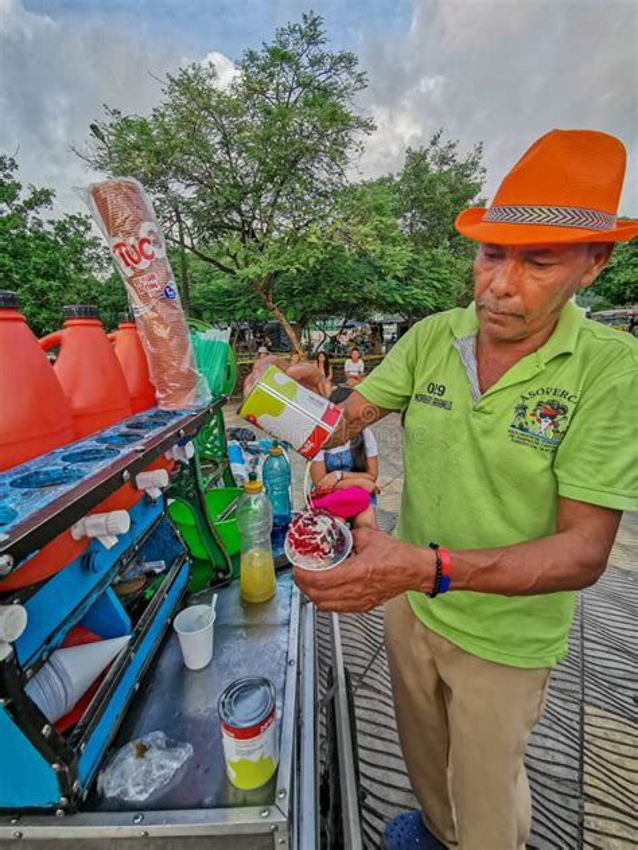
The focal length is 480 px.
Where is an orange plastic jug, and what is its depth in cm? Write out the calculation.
Pixel: (92, 382)
Endpoints: (70, 304), (124, 509)
Apparent size = √((124 − 70)² + (509 − 304)²) = 212 px
True size ≈ 27.8 cm
Distance = focal length × true size / apparent size = 480 × 27.8 / 212 = 62.9 cm
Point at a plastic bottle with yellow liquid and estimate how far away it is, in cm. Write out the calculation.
Pixel: (255, 544)
Endpoints: (252, 472), (257, 601)
Apparent size = √((257 − 252)² + (601 − 472)²) = 129 px
True size ≈ 23.1 cm
Distance = focal length × true size / apparent size = 480 × 23.1 / 129 = 86.0 cm
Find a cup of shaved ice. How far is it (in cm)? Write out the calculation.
Pixel: (316, 541)
Endpoints: (286, 538), (351, 542)
Apparent size = √((351 − 286)² + (542 − 538)²) = 65 px
True size ≈ 8.1 cm
Distance = focal length × true size / apparent size = 480 × 8.1 / 65 = 59.8 cm
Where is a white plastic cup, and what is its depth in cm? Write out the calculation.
Pixel: (195, 635)
Endpoints: (194, 605), (197, 669)
Apparent size = √((197 − 194)² + (669 − 605)²) = 64 px
True size ≈ 8.8 cm
Distance = focal length × true size / apparent size = 480 × 8.8 / 64 = 66.0 cm
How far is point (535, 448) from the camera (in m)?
0.63
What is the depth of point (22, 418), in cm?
51.0
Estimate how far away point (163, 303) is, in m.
0.72
